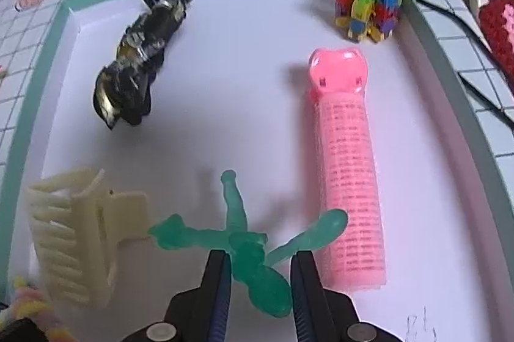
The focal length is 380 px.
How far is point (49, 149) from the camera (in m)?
0.202
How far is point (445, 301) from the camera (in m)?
0.136
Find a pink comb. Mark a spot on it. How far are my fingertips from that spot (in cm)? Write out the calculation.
Where the fingertips would meet: at (259, 266), depth ≈ 12.9 cm
Pink comb: at (352, 260), depth ≈ 12.8 cm
Forward = object depth − fingertip depth = 12.8 − 12.9 = -0.1 cm
Right of the fingertips ≈ 3.3 cm
Down from the fingertips ≈ -0.2 cm
Straight-line distance = √(forward² + right² + down²) = √((-0.1)² + 3.3² + (-0.2)²) = 3.3 cm
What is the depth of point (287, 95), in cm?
19.4
